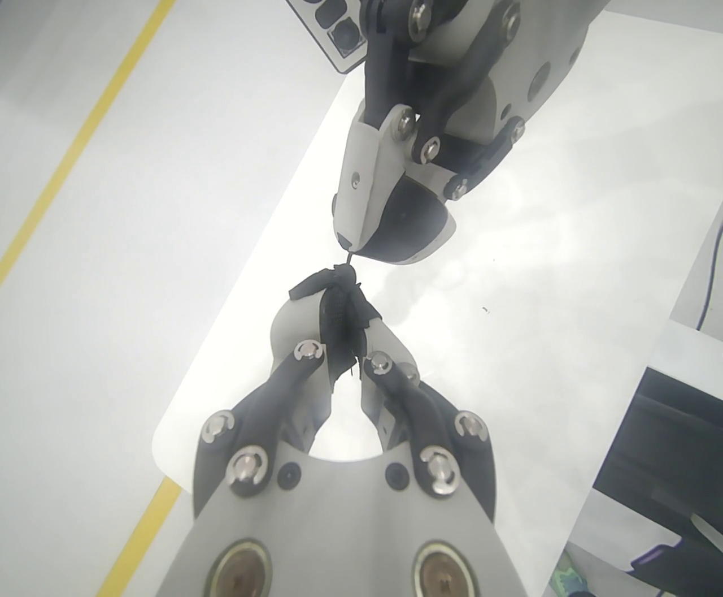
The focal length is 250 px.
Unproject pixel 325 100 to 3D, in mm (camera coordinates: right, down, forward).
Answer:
(-105, -930, 1198)

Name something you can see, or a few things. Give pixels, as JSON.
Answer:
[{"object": "zip tie", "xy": [348, 260]}]

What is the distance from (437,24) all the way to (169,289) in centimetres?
147.0

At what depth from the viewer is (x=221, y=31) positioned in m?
1.365

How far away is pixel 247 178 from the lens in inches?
48.70

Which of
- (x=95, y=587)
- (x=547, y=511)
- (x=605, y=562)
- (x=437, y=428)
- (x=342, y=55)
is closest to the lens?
(x=437, y=428)

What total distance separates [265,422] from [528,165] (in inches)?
19.82

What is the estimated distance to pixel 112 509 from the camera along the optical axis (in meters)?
1.136

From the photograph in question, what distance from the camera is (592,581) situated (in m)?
0.671

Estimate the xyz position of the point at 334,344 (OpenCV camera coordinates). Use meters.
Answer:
(-0.006, 0.023, 0.120)

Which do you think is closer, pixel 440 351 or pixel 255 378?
pixel 440 351

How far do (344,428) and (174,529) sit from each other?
129.2 cm

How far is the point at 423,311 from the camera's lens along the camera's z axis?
15.38 inches

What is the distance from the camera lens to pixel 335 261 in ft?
1.383

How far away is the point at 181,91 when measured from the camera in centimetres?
136.0

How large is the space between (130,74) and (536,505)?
2401mm

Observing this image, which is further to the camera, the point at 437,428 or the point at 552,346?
the point at 552,346

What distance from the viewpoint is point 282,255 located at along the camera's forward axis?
1.434 feet
